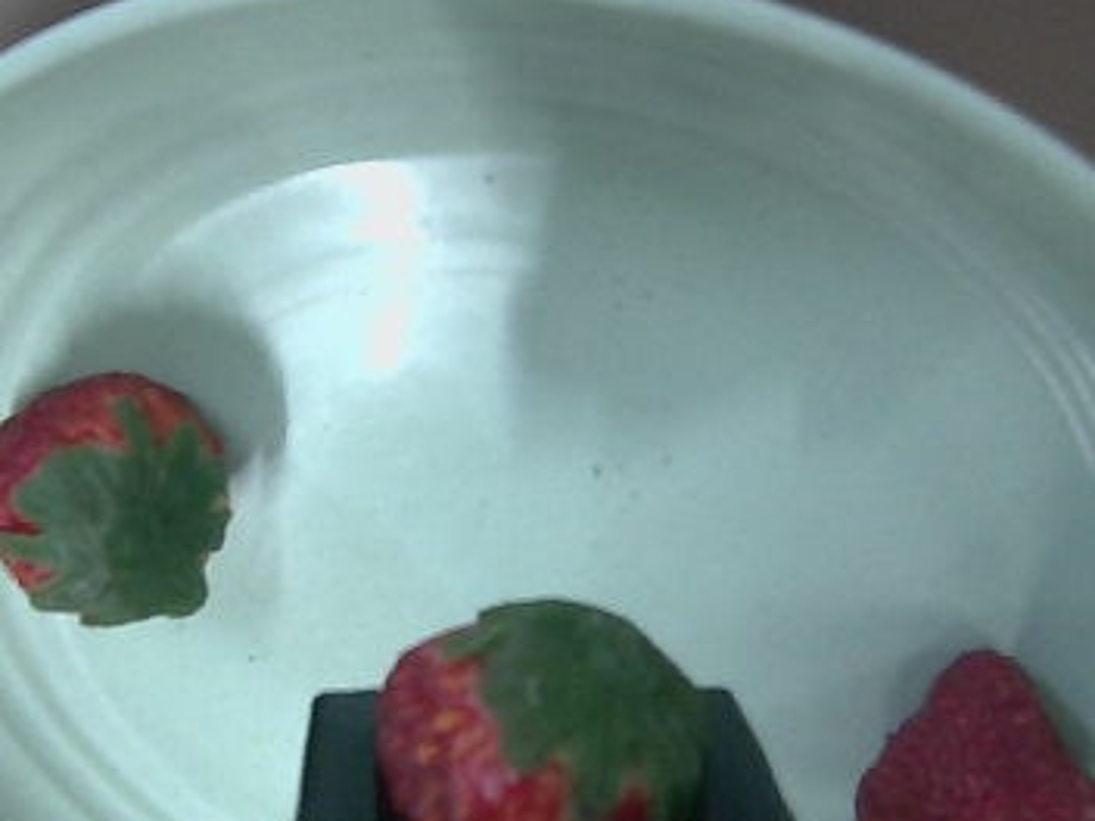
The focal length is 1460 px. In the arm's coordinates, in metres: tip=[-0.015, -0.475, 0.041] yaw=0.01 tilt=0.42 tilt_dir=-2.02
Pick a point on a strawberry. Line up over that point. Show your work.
Strawberry: pixel (539, 732)
Going straight down, the gripper lands at: (570, 553)
Gap right in the image ≈ 0.004 m
Gap up in the image ≈ 0.027 m (measured parallel to the ground, though from here the point appears below the landing spot)
Image right, in the arm's axes = (cos(yaw), sin(yaw)) = (cos(0.01), sin(0.01)) = (1.000, 0.010)
Image up, in the arm's axes = (-sin(yaw), cos(yaw)) = (-0.010, 1.000)
Move = gap right × image right + gap up × image up = 0.004 × (1.000, 0.010) + 0.027 × (-0.010, 1.000) = (0.004, 0.027) m
Goal = tip + move = (-0.015, -0.475) + (0.004, 0.027) = (-0.011, -0.448) m
Distance to move = √(0.004² + 0.027²) = 0.027 m
Lined up already (within 0.02 m)? 0.027 ≥ 0.02, so no
